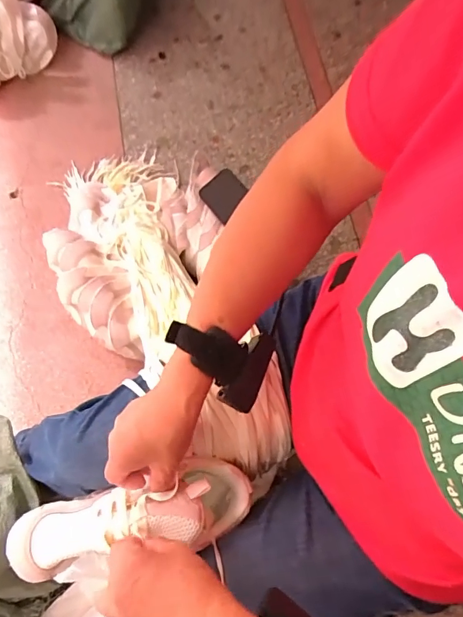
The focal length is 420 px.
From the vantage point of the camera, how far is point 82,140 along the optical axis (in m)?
1.19

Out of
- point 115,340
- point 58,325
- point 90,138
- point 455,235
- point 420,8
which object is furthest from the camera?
point 90,138

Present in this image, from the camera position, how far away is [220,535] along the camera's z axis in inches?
15.95

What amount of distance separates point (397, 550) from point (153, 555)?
0.20 meters

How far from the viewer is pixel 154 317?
774 mm

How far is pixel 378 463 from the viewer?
30.4 centimetres

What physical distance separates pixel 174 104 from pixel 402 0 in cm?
86.0

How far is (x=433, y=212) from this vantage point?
0.21 m

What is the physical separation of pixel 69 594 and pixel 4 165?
3.356ft

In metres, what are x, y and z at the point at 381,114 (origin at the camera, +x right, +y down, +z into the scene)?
(0.077, -0.100, 0.254)

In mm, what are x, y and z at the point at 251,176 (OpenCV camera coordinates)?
(41, -325, 1158)

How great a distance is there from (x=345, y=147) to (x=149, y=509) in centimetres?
34.0

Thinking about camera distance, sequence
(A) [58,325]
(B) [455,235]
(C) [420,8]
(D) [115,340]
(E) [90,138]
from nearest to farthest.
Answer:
(B) [455,235]
(C) [420,8]
(D) [115,340]
(A) [58,325]
(E) [90,138]

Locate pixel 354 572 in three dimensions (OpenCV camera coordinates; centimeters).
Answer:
(11.3, 24.8, 37.6)

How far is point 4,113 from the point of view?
1161 millimetres

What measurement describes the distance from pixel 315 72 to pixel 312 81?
0.07 m

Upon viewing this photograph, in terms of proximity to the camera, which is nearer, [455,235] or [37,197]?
[455,235]

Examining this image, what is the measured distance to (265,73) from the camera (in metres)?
1.34

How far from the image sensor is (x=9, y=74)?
1.16 m

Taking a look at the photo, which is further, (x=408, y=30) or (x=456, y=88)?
(x=408, y=30)

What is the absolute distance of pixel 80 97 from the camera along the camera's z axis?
1.24 metres

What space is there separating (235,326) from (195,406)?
2.87 inches

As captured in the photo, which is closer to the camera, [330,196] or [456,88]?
[456,88]
